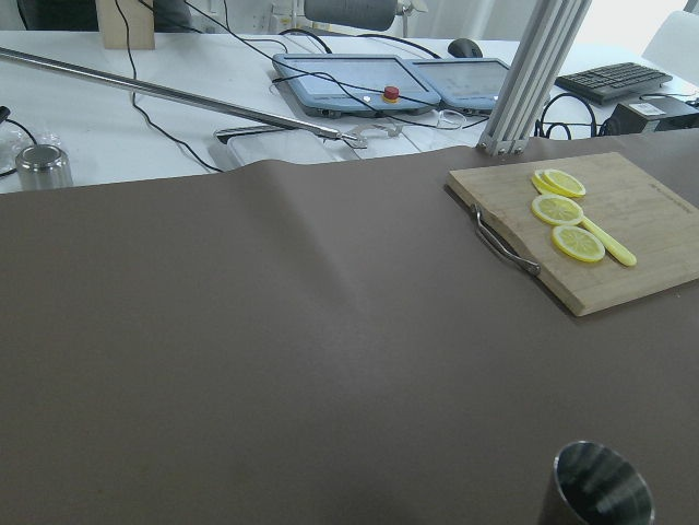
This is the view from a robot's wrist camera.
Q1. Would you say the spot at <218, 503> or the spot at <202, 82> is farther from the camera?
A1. The spot at <202, 82>, I'd say.

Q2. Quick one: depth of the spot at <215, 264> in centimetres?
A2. The camera is 46.0 centimeters from the spot at <215, 264>.

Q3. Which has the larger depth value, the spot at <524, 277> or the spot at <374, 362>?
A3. That's the spot at <524, 277>.

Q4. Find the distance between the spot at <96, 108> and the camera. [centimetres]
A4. Maybe 81.6 centimeters.

